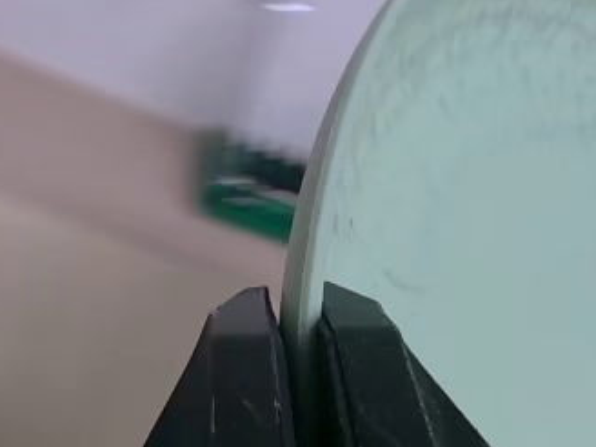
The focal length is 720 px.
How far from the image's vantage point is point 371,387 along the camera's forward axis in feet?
0.237

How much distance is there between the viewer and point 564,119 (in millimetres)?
163

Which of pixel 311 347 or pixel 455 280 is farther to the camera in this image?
pixel 455 280

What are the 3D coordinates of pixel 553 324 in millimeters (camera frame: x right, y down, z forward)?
(52, 21, 151)

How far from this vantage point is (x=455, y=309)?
0.442 feet

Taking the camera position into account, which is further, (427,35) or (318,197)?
(427,35)

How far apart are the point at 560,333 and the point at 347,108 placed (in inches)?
3.12

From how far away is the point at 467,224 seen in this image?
5.58 inches

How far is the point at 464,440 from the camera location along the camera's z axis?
0.227 feet

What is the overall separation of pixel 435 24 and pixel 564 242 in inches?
2.19

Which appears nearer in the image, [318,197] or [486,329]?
[318,197]

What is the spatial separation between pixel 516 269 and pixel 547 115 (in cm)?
3.6

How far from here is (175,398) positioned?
71 mm

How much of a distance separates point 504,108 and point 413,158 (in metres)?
0.030

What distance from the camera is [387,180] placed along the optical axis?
0.423ft

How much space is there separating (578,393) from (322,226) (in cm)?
9.0

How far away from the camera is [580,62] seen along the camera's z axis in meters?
0.167

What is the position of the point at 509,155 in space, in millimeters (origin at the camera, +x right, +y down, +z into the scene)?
(43, -14, 152)

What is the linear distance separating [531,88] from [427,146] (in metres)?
0.035

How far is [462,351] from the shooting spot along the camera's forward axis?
13.4 cm

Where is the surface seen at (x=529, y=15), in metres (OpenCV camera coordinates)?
(0.048, -0.043, 0.156)
